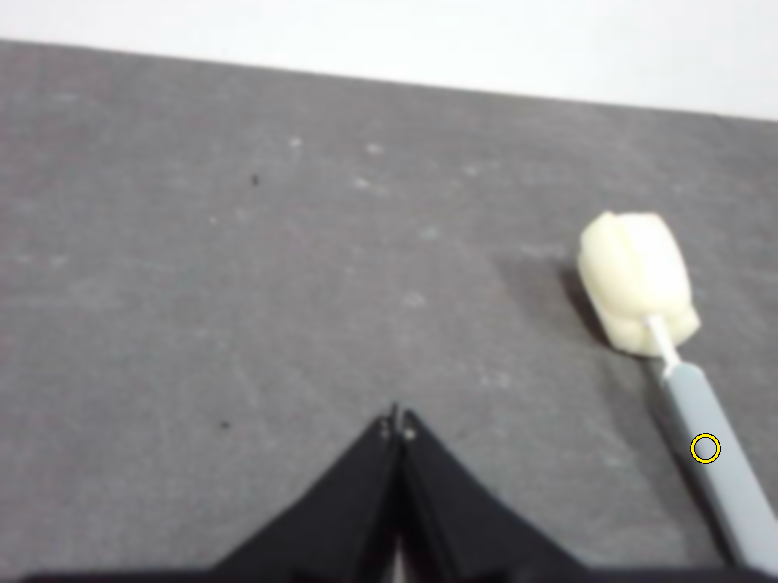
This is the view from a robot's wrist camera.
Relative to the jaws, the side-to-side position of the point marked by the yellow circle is 128 millimeters to the right.
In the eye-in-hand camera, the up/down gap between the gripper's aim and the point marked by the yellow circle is 93 millimeters down.
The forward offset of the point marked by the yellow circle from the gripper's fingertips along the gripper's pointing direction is 140 millimeters.
